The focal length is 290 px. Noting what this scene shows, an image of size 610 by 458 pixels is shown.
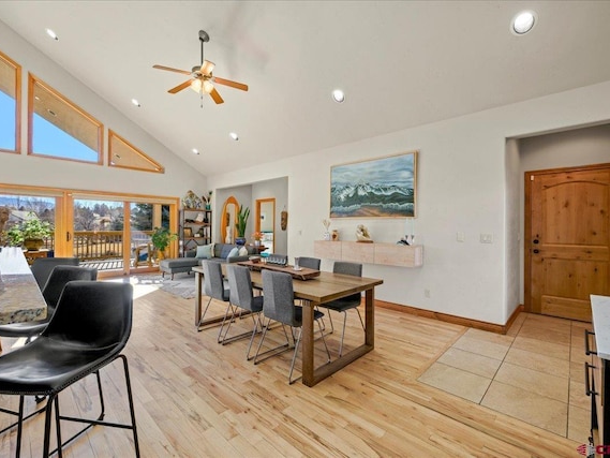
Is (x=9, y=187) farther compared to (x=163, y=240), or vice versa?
(x=163, y=240)

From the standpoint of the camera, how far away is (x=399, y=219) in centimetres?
438

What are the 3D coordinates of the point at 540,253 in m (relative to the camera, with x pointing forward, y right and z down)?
(4.22, 3.36, 0.35)

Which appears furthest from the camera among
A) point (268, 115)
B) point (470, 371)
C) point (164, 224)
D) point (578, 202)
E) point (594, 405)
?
point (164, 224)

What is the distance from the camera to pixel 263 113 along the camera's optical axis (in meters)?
5.00

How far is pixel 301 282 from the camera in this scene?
2754 millimetres

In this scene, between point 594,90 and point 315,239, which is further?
point 315,239

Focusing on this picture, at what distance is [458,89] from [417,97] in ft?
1.51

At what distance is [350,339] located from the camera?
3.25 meters

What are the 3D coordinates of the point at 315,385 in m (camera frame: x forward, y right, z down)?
(2.33, 0.08, 1.24)

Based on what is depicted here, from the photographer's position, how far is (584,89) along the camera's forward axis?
9.75ft

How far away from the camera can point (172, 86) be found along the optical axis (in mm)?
5142

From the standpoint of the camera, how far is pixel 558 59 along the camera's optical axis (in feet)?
9.21

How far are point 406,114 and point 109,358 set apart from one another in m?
4.13

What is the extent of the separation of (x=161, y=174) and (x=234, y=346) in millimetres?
6062

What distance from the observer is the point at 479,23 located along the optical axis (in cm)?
271

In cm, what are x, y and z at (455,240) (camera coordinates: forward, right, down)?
(384, 195, 15)

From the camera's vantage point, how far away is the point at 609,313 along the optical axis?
1350mm

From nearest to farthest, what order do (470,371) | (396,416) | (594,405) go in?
1. (594,405)
2. (396,416)
3. (470,371)

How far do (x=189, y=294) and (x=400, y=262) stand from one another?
3618mm

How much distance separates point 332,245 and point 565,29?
351 cm

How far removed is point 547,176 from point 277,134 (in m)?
4.23

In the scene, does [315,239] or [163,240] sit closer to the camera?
[315,239]
